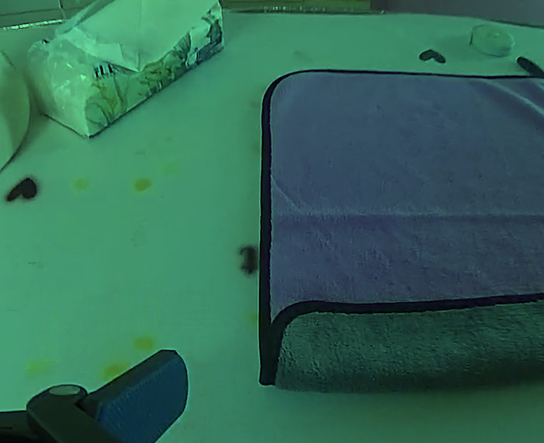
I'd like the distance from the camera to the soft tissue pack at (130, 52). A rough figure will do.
453 millimeters, roughly.
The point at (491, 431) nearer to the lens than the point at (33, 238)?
yes
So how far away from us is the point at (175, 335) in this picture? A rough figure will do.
Roughly 337 millimeters.
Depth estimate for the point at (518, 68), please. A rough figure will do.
About 537 millimeters.
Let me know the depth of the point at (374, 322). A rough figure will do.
About 325 millimeters from the camera.
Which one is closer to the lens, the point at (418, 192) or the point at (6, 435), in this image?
The point at (6, 435) is nearer the lens.
